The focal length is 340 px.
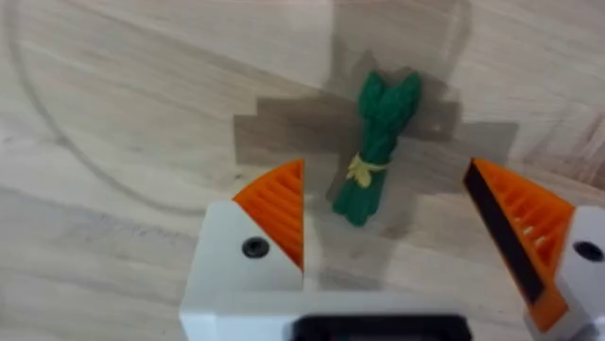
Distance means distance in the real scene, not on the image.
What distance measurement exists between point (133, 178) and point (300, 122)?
12.0 centimetres

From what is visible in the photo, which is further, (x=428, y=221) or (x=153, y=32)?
(x=428, y=221)

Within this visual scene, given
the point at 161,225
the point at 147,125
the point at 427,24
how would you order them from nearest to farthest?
1. the point at 427,24
2. the point at 147,125
3. the point at 161,225

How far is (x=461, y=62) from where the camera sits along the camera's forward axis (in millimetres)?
206

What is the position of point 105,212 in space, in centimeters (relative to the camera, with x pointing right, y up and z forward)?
(-13.8, -2.7, 24.4)

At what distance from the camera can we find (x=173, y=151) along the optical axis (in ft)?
0.744

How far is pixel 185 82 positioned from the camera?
211 millimetres

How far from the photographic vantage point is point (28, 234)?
0.826 feet

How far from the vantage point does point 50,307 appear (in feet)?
0.930

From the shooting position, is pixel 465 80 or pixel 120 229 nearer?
pixel 465 80

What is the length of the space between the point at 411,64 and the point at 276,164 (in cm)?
10.3

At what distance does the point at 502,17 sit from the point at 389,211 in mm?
137

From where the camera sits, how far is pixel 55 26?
7.82 inches

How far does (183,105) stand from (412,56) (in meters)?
0.142

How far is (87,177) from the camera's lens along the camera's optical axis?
0.233m

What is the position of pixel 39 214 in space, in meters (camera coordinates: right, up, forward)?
(-0.185, -0.029, 0.245)

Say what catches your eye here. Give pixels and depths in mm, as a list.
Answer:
- wooden table (123, 113): 217 mm
- vegetable (376, 147): 211 mm

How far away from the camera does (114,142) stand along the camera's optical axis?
0.224 meters
